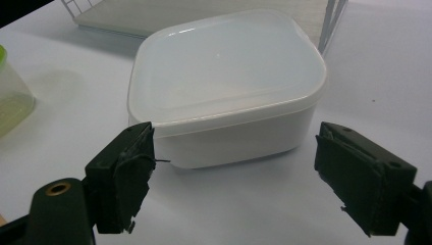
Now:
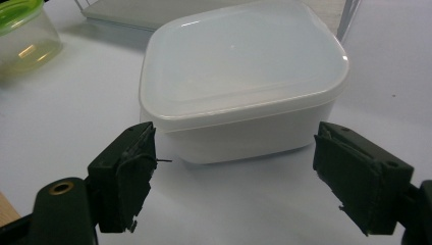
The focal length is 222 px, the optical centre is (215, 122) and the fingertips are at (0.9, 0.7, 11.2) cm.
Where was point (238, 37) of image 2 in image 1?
[225, 45]
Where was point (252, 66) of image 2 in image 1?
[238, 74]
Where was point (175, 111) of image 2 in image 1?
[165, 118]
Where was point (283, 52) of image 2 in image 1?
[267, 60]
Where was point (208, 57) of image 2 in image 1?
[195, 65]
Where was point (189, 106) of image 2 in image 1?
[177, 113]
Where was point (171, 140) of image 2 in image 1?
[162, 146]
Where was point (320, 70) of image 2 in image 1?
[300, 77]
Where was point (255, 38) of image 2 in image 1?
[240, 46]
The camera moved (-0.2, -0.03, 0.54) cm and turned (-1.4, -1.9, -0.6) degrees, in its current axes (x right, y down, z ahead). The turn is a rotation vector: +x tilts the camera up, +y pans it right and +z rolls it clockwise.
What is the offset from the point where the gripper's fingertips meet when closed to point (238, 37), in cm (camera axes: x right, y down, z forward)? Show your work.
Match in image 1: (225, 45)
Lens distortion: small
Corrected for the turn = (225, 45) rotated by (1.4, 1.9, 0.6) degrees = (233, 39)
Shift in x = 233 - 238 = -5 px, too small to triangulate
Depth ≈ 15.3 cm
Right of the camera = (x - centre x) × depth / focal length = (238 - 215) × 15.3 / 222 = 1.6 cm
Down from the camera = (y - centre y) × depth / focal length = (37 - 122) × 15.3 / 222 = -5.9 cm
Offset = (right, down, depth) - fingertips = (1.6, -5.9, 15.3) - (0.9, 0.7, 11.2) = (0.7, -6.6, 4.1) cm
Between the fingers? no
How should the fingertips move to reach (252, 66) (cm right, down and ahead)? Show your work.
Match in image 1: (238, 74)
Lens distortion: small
Corrected for the turn = (238, 74) rotated by (1.4, 1.9, 0.6) degrees = (246, 68)
Shift in x = 246 - 252 = -6 px, too small to triangulate
Depth ≈ 13.4 cm
Right of the camera = (x - centre x) × depth / focal length = (252 - 215) × 13.4 / 222 = 2.2 cm
Down from the camera = (y - centre y) × depth / focal length = (66 - 122) × 13.4 / 222 = -3.4 cm
Offset = (right, down, depth) - fingertips = (2.2, -3.4, 13.4) - (0.9, 0.7, 11.2) = (1.3, -4.1, 2.2) cm
Between the fingers? no
